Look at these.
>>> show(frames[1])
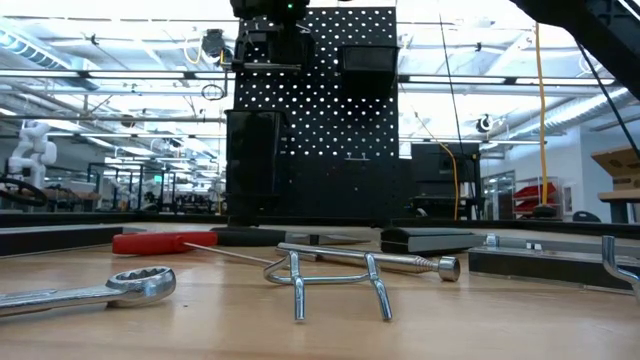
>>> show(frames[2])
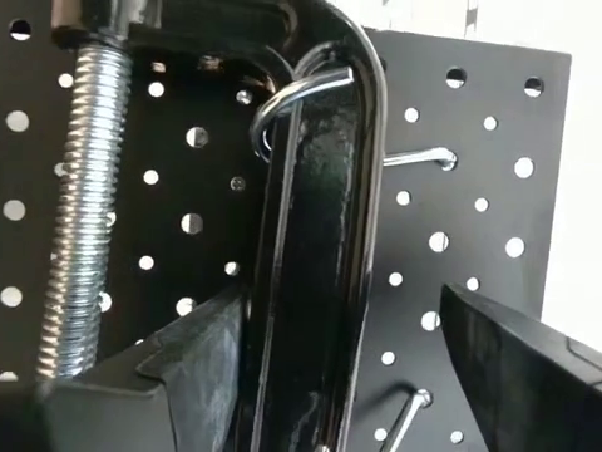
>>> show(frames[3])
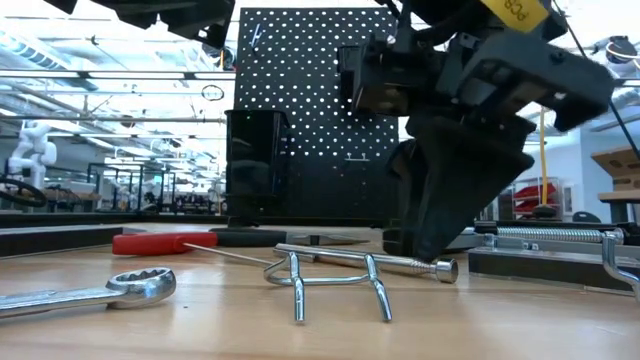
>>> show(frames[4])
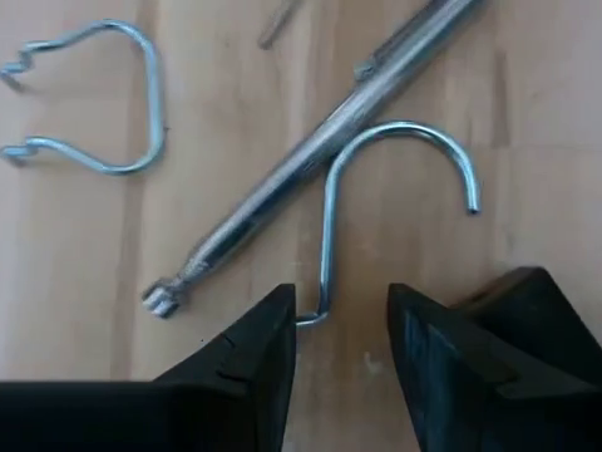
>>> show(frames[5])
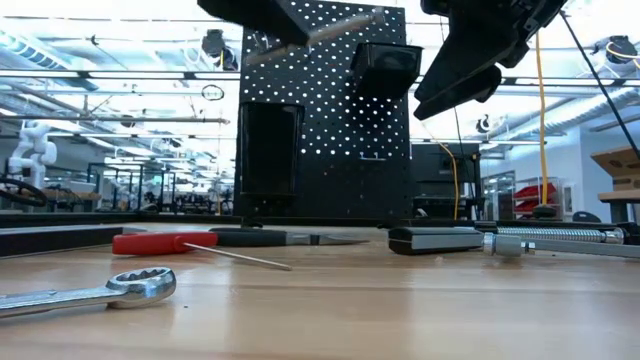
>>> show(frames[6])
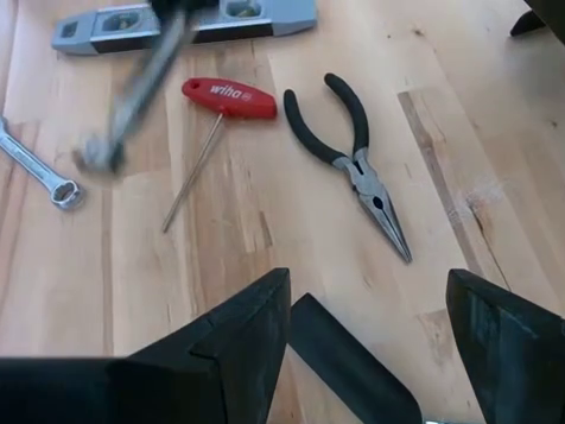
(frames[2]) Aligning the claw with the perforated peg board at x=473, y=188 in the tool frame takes four centimetres right and two centimetres up.
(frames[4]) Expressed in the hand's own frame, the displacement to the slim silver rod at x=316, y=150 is one centimetre left, four centimetres up and two centimetres forward.
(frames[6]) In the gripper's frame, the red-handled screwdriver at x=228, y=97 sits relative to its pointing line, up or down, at four centimetres up.
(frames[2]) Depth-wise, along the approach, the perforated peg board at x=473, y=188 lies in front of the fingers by three centimetres.
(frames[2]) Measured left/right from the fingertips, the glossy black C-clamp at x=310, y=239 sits one centimetre left.
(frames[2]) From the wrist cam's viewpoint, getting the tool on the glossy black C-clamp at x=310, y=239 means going up.
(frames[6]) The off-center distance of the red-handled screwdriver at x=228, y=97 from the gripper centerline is nine centimetres left.
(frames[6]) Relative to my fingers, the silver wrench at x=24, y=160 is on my left.
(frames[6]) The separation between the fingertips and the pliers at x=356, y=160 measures seventeen centimetres.
